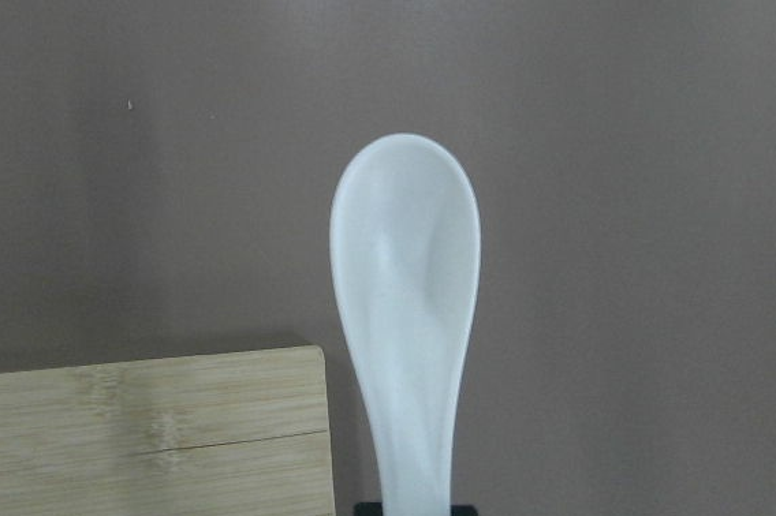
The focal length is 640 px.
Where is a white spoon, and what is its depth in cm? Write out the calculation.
Pixel: (405, 217)
Edge pixels: (343, 328), (469, 328)
Size in pixels = 469 - 343 = 126 px
Physical size ≈ 3.2 cm
Distance = focal length · physical size / size in pixels = 640 · 3.2 / 126 = 16.3 cm
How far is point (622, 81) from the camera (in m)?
0.341
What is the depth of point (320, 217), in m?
0.286
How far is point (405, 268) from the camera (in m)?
0.164
